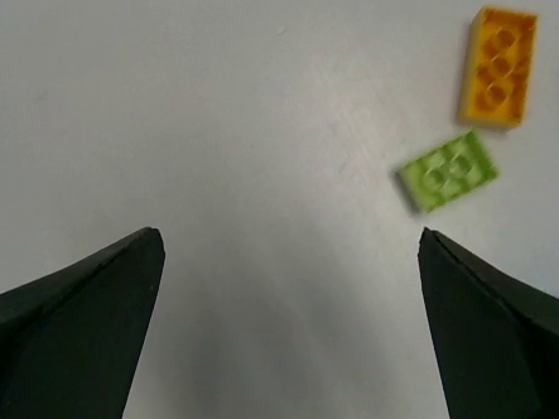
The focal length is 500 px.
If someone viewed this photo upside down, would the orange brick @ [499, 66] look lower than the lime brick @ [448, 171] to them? Yes.
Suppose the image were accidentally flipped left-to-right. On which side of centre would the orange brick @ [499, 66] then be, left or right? Left.
